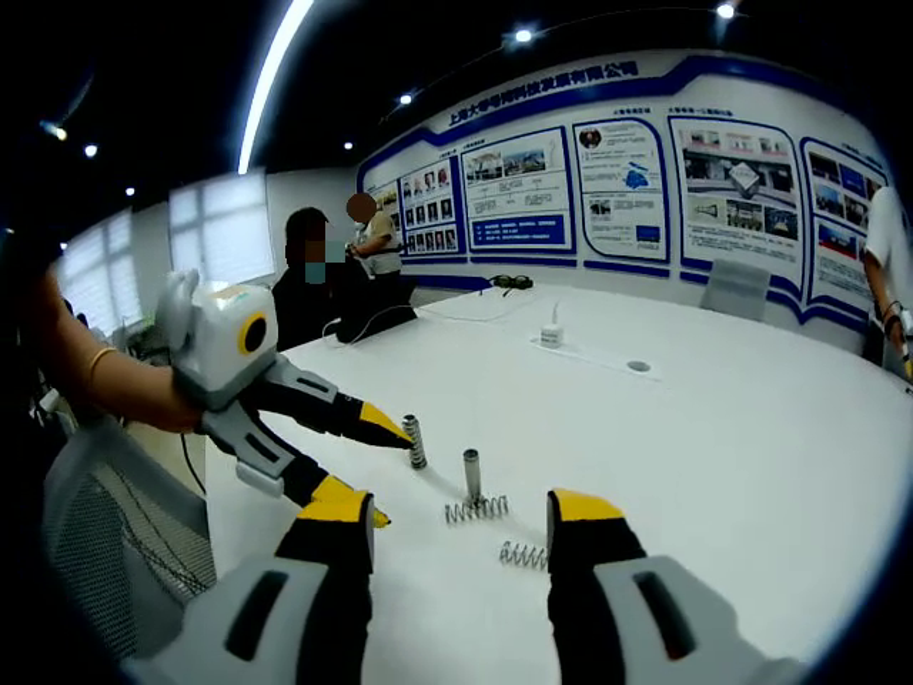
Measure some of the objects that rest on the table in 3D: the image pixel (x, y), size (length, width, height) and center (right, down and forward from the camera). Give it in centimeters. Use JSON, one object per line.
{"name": "metal cylinder", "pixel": [471, 458], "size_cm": [1.1, 0.9, 5.8], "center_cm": [1.3, 11.0, 21.9]}

